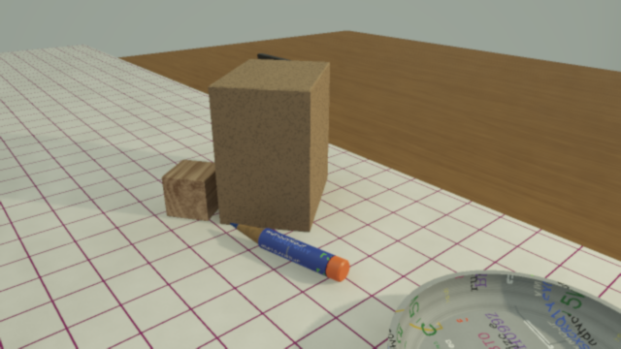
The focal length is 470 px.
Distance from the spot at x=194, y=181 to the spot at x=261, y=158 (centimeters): 5.2
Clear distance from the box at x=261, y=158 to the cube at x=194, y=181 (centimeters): 0.8
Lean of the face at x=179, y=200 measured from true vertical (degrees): 0
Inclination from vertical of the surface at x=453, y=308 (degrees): 51
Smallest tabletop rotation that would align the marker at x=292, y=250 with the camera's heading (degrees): 54
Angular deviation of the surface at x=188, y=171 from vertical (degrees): 90
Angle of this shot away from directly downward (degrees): 65
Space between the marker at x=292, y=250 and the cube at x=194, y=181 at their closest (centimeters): 2.2
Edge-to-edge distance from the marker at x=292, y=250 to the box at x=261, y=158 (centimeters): 0.7
